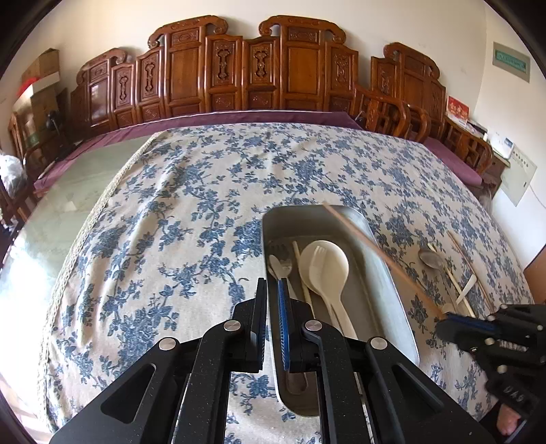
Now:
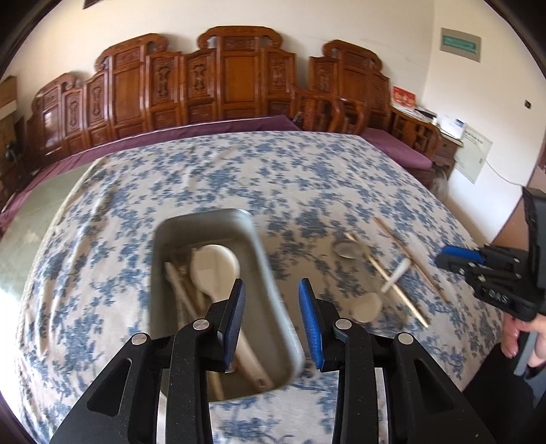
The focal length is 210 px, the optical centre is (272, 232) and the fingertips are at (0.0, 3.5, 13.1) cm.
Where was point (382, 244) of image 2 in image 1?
[455, 258]
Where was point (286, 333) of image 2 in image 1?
[400, 336]
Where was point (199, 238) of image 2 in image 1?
[298, 231]
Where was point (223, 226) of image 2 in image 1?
[329, 222]
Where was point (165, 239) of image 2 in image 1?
[269, 229]
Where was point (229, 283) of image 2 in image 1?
[337, 283]
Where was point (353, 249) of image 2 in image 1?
[436, 259]
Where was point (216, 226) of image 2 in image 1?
[321, 221]
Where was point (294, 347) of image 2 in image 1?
[412, 349]
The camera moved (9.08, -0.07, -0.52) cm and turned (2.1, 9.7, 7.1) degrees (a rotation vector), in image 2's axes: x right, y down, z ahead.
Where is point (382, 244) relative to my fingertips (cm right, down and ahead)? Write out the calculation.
Same point in image 1: (455, 258)
Lens distortion: too large to triangulate
Depth ≈ 31.2 cm
Right of the camera ≈ 18.0 cm
Down from the camera ≈ 1.9 cm
From the fingertips = (right, down, depth) − fingertips = (18.0, 1.9, 31.2) − (0.0, 3.5, 13.1) = (18.0, -1.6, 18.1) cm
Is that point where the fingertips would close? no
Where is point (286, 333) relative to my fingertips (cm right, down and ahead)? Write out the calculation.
Same point in image 1: (400, 336)
Lens distortion: too large to triangulate
Depth ≈ 17.5 cm
Right of the camera ≈ 1.2 cm
Down from the camera ≈ 9.1 cm
From the fingertips = (right, down, depth) − fingertips = (1.2, 9.1, 17.5) − (0.0, 3.5, 13.1) = (1.2, 5.6, 4.4) cm
Is that point where the fingertips would close? no
